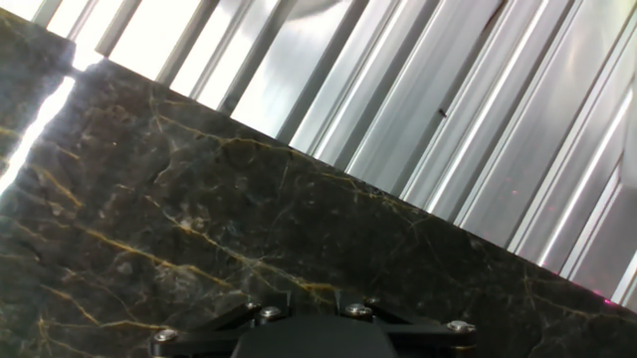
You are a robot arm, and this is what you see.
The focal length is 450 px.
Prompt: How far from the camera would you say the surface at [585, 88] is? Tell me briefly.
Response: 29.3 centimeters.

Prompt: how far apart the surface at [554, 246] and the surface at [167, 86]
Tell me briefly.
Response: Best guess: 26.3 centimeters.

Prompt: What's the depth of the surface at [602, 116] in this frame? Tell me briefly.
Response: 29.4 centimeters, roughly.

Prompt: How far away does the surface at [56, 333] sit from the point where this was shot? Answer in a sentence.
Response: I'd estimate 26.7 centimeters.

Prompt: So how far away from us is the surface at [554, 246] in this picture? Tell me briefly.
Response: Roughly 29.0 centimeters from the viewpoint.

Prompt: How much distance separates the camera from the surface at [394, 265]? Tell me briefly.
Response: Roughly 28.0 centimeters from the viewpoint.

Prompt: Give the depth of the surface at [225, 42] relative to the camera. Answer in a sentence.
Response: The camera is 27.6 centimeters from the surface at [225, 42].

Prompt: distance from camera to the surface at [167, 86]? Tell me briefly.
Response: Roughly 27.3 centimeters from the viewpoint.

